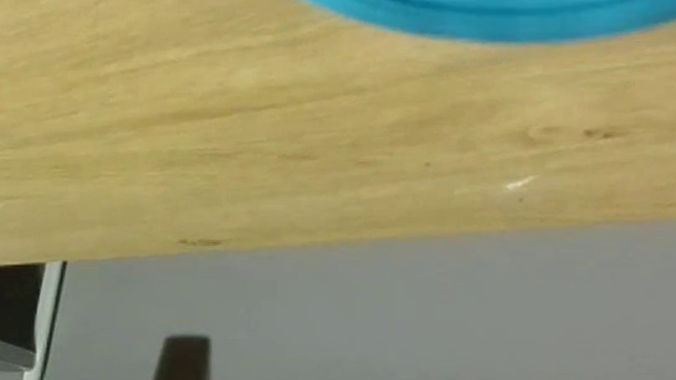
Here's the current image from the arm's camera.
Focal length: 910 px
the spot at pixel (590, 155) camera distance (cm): 37.7
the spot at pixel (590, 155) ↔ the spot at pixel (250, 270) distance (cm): 57.4
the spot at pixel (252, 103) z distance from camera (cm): 35.9
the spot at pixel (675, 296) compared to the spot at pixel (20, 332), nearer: spot at pixel (675, 296)
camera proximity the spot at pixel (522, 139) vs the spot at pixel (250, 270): spot at pixel (522, 139)
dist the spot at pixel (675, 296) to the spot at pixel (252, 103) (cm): 46.5
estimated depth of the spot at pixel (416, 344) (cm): 79.3
